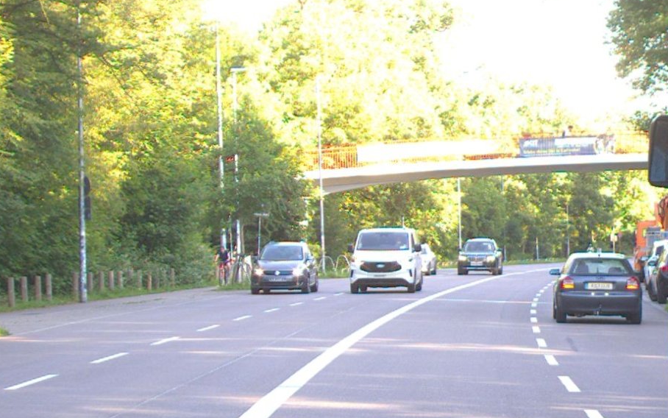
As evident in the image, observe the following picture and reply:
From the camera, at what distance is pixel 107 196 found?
72.7 metres

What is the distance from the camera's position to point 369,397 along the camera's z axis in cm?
2440

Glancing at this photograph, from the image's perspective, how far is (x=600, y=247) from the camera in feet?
160

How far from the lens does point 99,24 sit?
66774mm

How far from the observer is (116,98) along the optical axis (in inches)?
3038

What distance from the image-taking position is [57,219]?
70518 millimetres

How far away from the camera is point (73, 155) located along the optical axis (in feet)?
230

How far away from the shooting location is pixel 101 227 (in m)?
74.7

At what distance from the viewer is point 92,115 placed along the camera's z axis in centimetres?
7129
